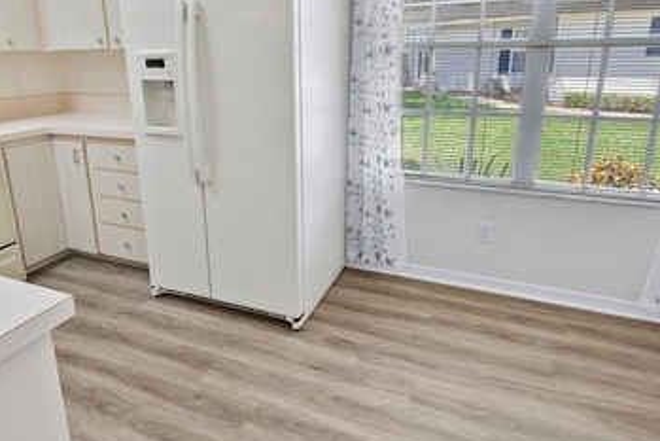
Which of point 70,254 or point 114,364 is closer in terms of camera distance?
point 114,364

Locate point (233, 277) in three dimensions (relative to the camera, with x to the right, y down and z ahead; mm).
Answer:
(-525, 286, 2463)

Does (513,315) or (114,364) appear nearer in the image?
(114,364)

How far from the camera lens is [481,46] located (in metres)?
2.51

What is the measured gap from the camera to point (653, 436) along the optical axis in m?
1.91

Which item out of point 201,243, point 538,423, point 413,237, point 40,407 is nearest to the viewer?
point 40,407

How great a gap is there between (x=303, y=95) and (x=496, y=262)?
1.56 metres

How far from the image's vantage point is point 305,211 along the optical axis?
7.58 ft

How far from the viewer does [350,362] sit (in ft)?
7.36

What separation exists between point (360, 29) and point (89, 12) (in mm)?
1769

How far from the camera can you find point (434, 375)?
7.15 feet

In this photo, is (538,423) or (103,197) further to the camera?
(103,197)

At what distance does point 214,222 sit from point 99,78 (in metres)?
1.79

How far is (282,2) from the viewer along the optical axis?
74.3 inches

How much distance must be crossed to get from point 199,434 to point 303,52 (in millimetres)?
1630

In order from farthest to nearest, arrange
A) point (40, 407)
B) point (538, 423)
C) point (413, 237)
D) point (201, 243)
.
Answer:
point (413, 237), point (201, 243), point (538, 423), point (40, 407)

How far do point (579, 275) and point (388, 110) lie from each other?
139 cm

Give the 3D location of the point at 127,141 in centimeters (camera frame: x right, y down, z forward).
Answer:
(-120, -48, 261)

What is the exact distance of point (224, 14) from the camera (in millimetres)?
1977

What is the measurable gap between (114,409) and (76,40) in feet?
7.67

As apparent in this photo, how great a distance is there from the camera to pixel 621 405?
2045 mm

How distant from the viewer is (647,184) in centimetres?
249

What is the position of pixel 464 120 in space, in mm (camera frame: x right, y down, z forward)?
(765, -598, 2691)
